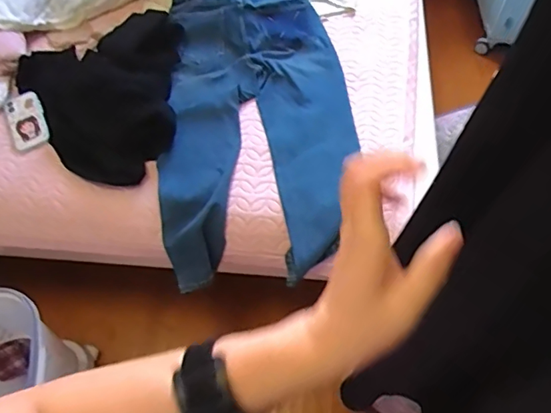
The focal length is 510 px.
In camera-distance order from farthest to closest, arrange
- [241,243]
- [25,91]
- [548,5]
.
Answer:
1. [25,91]
2. [241,243]
3. [548,5]

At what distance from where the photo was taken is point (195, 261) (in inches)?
40.17

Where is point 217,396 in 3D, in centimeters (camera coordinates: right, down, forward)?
(-3.5, 11.5, 31.3)

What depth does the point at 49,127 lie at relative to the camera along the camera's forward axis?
1.10 metres

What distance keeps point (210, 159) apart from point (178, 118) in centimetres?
11.9

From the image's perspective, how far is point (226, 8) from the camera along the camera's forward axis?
1178mm

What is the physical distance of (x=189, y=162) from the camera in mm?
1040

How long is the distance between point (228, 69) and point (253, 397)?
0.95 meters

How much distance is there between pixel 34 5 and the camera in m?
1.15

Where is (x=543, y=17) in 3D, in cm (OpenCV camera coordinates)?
(11.8, -8.3, 21.6)

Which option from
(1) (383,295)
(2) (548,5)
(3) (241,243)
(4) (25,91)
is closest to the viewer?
(2) (548,5)

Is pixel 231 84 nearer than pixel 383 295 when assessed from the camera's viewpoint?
No

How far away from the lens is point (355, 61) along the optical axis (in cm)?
117.2

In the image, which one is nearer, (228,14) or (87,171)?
(87,171)

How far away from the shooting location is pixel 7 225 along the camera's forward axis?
1057 mm

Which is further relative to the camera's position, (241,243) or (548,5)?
(241,243)

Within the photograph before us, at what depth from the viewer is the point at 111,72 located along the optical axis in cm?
107.8

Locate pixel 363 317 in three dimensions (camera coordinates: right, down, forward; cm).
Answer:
(5.1, 6.3, 29.4)

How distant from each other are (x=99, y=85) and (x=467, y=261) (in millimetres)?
944

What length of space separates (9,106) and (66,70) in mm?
151

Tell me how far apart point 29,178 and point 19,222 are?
0.09 m

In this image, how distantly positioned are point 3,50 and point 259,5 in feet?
1.94

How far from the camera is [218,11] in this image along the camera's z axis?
1.18m
